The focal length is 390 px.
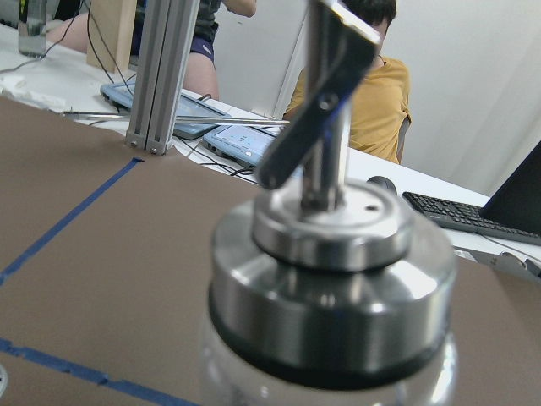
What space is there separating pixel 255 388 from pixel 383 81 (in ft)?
4.982

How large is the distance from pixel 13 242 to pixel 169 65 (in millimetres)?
304

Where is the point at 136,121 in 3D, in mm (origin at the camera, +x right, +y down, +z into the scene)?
(-205, -122, 594)

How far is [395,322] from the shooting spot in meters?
0.171

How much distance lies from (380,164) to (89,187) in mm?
955

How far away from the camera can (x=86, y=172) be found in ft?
1.735

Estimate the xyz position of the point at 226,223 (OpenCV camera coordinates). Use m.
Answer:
(-0.024, 0.012, 0.209)

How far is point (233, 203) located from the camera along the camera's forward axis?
22.86 inches

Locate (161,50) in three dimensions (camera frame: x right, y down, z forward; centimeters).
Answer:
(-15.2, -20.9, 54.1)

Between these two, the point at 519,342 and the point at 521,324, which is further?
the point at 521,324

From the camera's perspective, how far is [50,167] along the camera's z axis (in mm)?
514

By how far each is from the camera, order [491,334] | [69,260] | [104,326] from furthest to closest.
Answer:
[491,334]
[69,260]
[104,326]

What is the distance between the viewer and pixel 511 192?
70.9cm

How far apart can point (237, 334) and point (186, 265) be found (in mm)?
270

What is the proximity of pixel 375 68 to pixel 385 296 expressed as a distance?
1525 mm

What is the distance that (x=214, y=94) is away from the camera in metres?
1.409

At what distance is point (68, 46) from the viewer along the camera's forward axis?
1.322 m

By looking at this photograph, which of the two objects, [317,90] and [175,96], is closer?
[317,90]

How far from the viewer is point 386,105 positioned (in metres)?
1.526

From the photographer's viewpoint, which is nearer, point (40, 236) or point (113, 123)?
point (40, 236)

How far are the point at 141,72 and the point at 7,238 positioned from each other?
0.289 meters

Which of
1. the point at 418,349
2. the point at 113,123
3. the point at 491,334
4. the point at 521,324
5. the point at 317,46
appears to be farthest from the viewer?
the point at 113,123

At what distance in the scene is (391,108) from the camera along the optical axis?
153.8 centimetres
